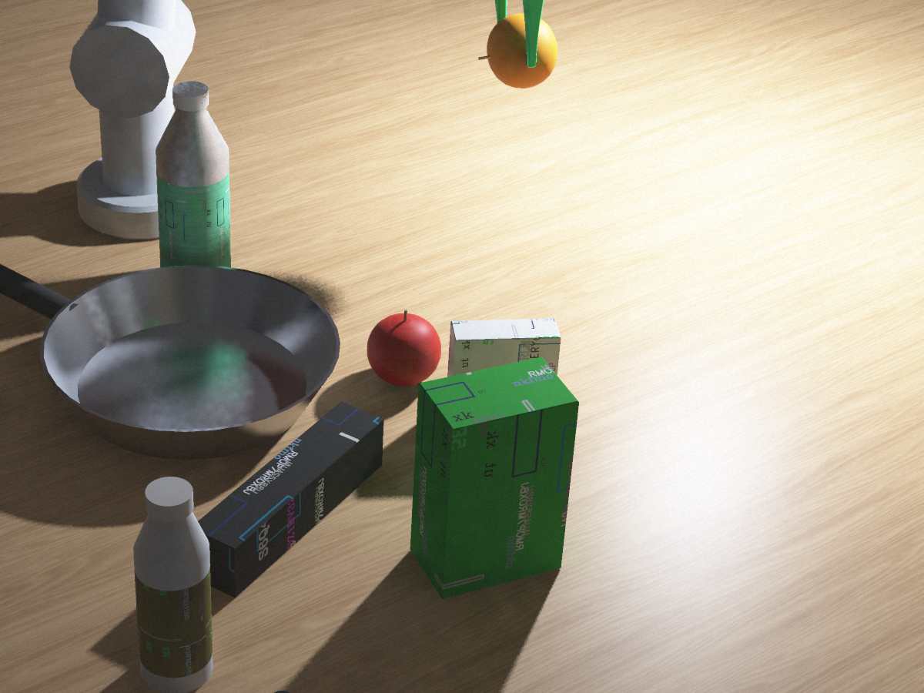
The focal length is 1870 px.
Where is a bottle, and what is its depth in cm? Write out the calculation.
Position in the image: (172, 590)
Edges: (135, 586), (210, 583)
Apparent size = √((210 - 135)² + (586 - 583)²) = 75 px
Actual size ≈ 4.8 cm
Depth = focal length × actual size / apparent size = 1870 × 4.8 / 75 = 119.7 cm
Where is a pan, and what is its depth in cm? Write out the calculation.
Position in the image: (184, 356)
Edges: (40, 361), (335, 362)
Apparent size = √((335 - 40)² + (362 - 361)²) = 295 px
Actual size ≈ 23.4 cm
Depth = focal length × actual size / apparent size = 1870 × 23.4 / 295 = 148.3 cm
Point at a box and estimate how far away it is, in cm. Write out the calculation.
Position in the image: (290, 496)
Edges: (264, 466), (316, 524)
Apparent size = √((316 - 264)² + (524 - 466)²) = 78 px
Actual size ≈ 6.0 cm
Depth = focal length × actual size / apparent size = 1870 × 6.0 / 78 = 143.8 cm
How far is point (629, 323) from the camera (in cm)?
165.3
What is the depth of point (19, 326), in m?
1.596
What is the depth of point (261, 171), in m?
1.845
